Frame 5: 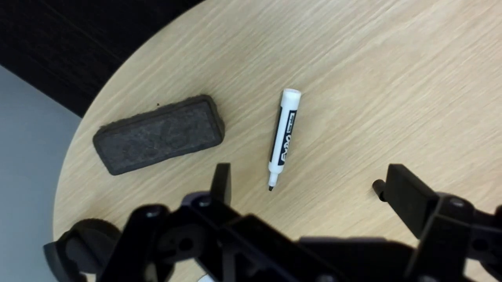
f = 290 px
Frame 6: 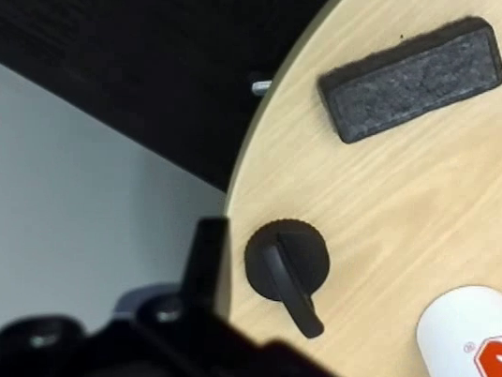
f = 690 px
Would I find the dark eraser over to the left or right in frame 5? left
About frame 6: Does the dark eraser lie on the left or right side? right
